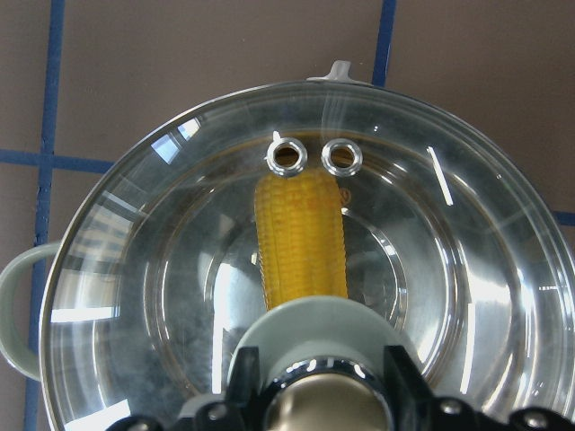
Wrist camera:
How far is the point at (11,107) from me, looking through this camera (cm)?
Around 31.2 cm
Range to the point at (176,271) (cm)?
Around 25.0 cm
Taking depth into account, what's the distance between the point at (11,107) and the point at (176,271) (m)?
Around 0.194 m
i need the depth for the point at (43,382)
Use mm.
Around 184 mm
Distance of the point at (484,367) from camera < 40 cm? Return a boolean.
True
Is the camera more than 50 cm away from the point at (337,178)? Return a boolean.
False
